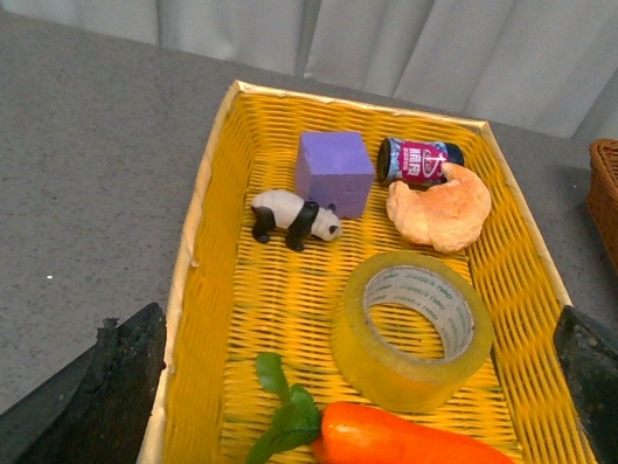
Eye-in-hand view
How much jaw opening does the tape at column 400, row 381 require, in centimeters? No need to be exact. Don't use digits.
Answer:
Eleven centimetres
hey which is further back, the tape at column 400, row 381 or the yellow tray at column 247, row 298
Answer:
The yellow tray
If you measured straight from the yellow tray at column 247, row 298 to the tape at column 400, row 381 with a ruler, what would you get, in centimeters? No need to be exact. Don't use digits.
Answer:
Fourteen centimetres
